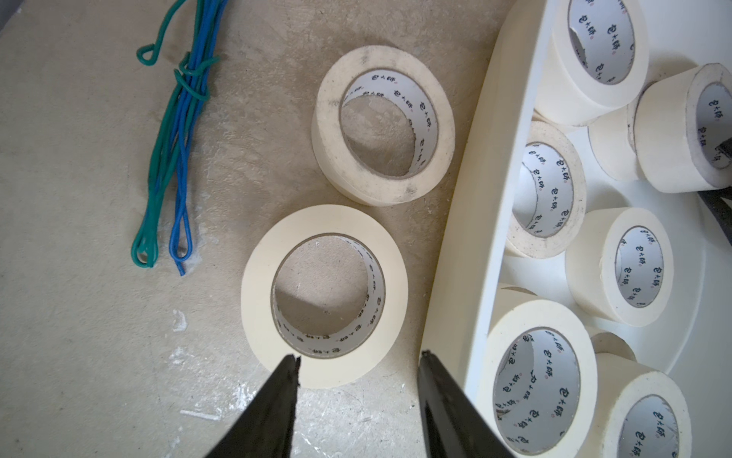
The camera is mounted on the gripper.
In the camera picture, the jaws need to travel toward the storage box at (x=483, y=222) by going up.
The side of the gripper that the storage box is on is the right.
In the pointing direction, the distance still to close between the jaws and the art tape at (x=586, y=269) is 15 cm.
The art tape is positioned to the gripper's right.
Along the tool axis, the storage box sits beyond the tool tip by 9 cm.
